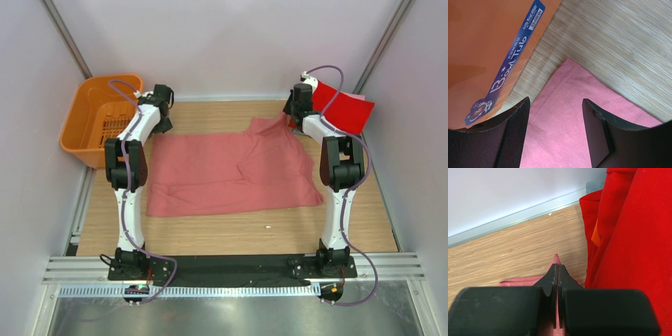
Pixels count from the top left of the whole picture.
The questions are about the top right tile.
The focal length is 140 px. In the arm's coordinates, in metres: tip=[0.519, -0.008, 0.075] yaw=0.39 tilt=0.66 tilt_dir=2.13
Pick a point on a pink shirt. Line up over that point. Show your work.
Pink shirt: at (563, 132)
Where the gripper would land: (562, 88)
Error right in the picture ~ 0.002 m
Error up in the picture ~ -0.075 m
Picture right, in the arm's axes = (cos(yaw), sin(yaw)) = (cos(0.39), sin(0.39)) = (0.925, 0.380)
Picture up, in the arm's axes = (-sin(yaw), cos(yaw)) = (-0.380, 0.925)
Move = error right * picture right + error up * picture up = 0.002 * (0.925, 0.380) + (-0.075) * (-0.380, 0.925) = (0.030, -0.069) m
Goal = tip + move = (0.519, -0.008) + (0.030, -0.069) = (0.549, -0.077) m
Length of the move = sqrt(0.030**2 + (-0.069)**2) = 0.075 m
Already lined up (within 0.02 m)? 0.075 >= 0.02, so no
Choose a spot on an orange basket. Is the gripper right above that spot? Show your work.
Orange basket: at (482, 42)
Where the gripper would land: (562, 88)
Error right in the picture ~ -0.034 m
Error up in the picture ~ 0.057 m
Picture right, in the arm's axes = (cos(yaw), sin(yaw)) = (cos(0.39), sin(0.39)) = (0.925, 0.380)
Picture up, in the arm's axes = (-sin(yaw), cos(yaw)) = (-0.380, 0.925)
Move = error right * picture right + error up * picture up = -0.034 * (0.925, 0.380) + 0.057 * (-0.380, 0.925) = (-0.053, 0.040) m
Goal = tip + move = (0.519, -0.008) + (-0.053, 0.040) = (0.466, 0.032) m
Length of the move = sqrt((-0.053)**2 + 0.040**2) = 0.066 m
Lined up (within 0.02 m)? 0.066 >= 0.02, so no
